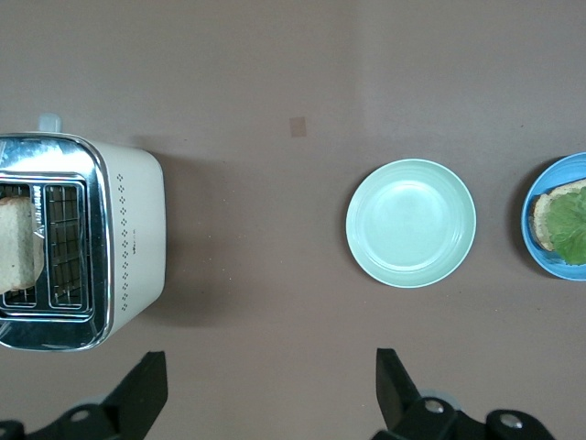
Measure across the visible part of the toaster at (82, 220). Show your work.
Real size ~ 23.8 cm
Edges: (82, 138), (82, 349)
Size in the image = 349 - 138 = 211 px
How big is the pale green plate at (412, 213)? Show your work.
Real size ~ 19.9 cm
Edges: (346, 223), (475, 223)
Size in the image = 475 - 346 = 129 px
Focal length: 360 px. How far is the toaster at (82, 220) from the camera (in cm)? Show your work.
Distance from the camera = focal length * real size / size in the image = 360 * 23.8 / 211 = 40.6 cm
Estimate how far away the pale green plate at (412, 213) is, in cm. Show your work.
Distance from the camera = focal length * real size / size in the image = 360 * 19.9 / 129 = 55.5 cm
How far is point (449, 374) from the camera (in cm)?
59.1
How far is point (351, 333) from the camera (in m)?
0.585
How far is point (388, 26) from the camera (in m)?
0.531
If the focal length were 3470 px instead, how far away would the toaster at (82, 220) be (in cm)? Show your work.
Distance from the camera = focal length * real size / size in the image = 3470 * 23.8 / 211 = 391.4 cm
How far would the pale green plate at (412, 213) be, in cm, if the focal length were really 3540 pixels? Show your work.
Distance from the camera = focal length * real size / size in the image = 3540 * 19.9 / 129 = 546.1 cm
